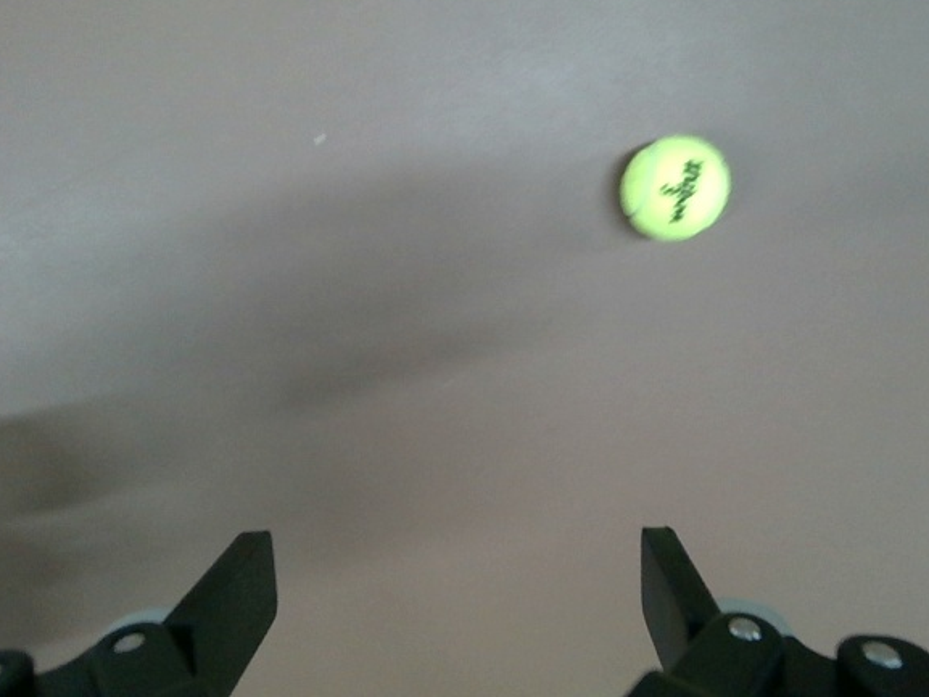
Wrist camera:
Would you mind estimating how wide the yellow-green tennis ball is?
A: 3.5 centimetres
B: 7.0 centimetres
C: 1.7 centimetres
B
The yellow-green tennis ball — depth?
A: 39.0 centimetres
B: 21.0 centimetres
A
